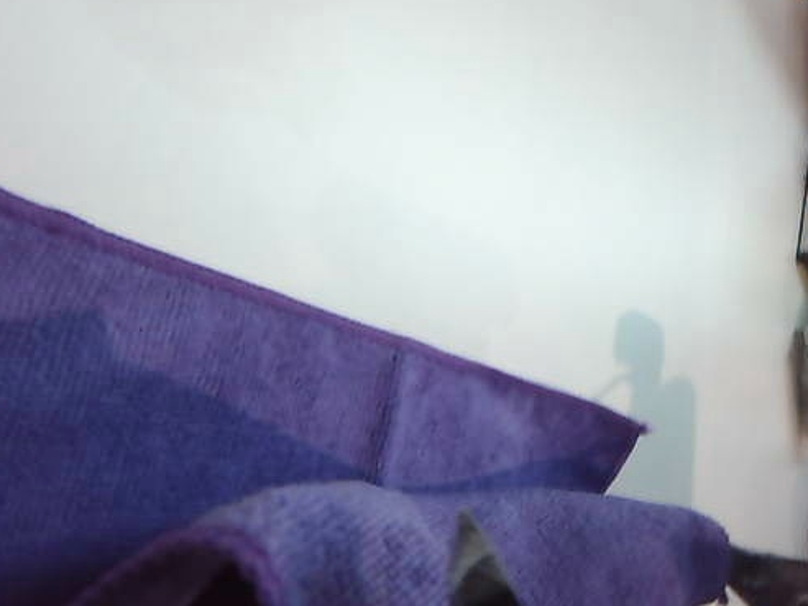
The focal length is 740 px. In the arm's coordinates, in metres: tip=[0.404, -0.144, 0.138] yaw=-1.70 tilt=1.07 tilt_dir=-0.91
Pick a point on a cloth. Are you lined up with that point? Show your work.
Cloth: pixel (150, 390)
Spot straight below the gripper: (33, 467)
Gap right in the image: about 0.024 m
Gap up in the image: about 0.015 m
Image right, in the arm's axes = (cos(yaw), sin(yaw)) = (cos(-1.70), sin(-1.70)) = (-0.129, -0.992)
Image up, in the arm's axes = (-sin(yaw), cos(yaw)) = (0.992, -0.129)
Move = gap right * image right + gap up * image up = 0.024 * (-0.129, -0.992) + 0.015 * (0.992, -0.129) = (0.012, -0.026) m
Target = tip + move = (0.404, -0.144) + (0.012, -0.026) = (0.416, -0.170) m
Length of the move = sqrt(0.012^2 + (-0.026)^2) = 0.029 m
Lined up (within 0.02 m)? 0.029 >= 0.02, so no
